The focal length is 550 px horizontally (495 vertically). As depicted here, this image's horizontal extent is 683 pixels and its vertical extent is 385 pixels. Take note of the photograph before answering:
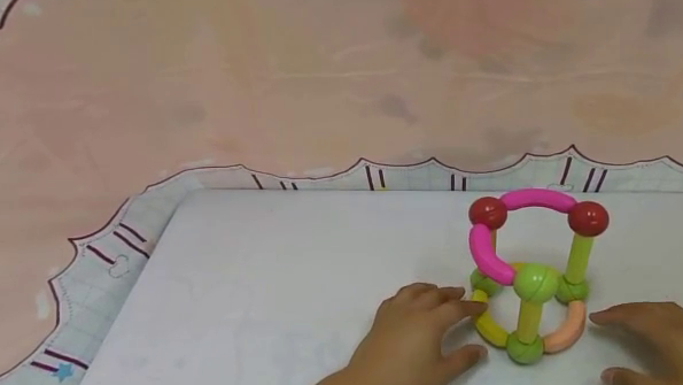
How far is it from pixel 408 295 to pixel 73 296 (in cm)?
34.9

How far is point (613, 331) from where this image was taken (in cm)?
51.1

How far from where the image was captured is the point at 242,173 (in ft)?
2.373

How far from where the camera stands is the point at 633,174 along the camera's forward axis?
60.4 centimetres

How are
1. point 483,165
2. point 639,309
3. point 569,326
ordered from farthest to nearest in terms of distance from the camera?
point 483,165 > point 569,326 > point 639,309

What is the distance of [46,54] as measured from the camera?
1.641ft

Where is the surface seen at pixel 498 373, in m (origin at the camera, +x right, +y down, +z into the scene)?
(0.148, 0.189, 0.508)

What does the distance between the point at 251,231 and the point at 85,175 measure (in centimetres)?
19.5

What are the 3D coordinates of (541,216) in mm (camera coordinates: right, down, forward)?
(269, 36, 715)

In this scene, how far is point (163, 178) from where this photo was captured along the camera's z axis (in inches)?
27.21

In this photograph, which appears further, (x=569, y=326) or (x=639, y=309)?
(x=569, y=326)

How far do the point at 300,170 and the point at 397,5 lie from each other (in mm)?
297

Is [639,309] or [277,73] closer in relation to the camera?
[639,309]

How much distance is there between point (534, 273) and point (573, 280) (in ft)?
0.453

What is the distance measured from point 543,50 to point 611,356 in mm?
325

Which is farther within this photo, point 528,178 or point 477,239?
point 528,178

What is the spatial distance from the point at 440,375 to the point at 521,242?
32.9cm

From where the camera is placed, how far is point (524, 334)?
47.8 centimetres

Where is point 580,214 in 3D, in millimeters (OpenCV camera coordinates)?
(205, 21, 451)

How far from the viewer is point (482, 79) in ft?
1.700

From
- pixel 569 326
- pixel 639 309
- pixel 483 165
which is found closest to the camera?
pixel 639 309

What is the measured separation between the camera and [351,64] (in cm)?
53.4

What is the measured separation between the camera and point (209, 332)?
0.609 m
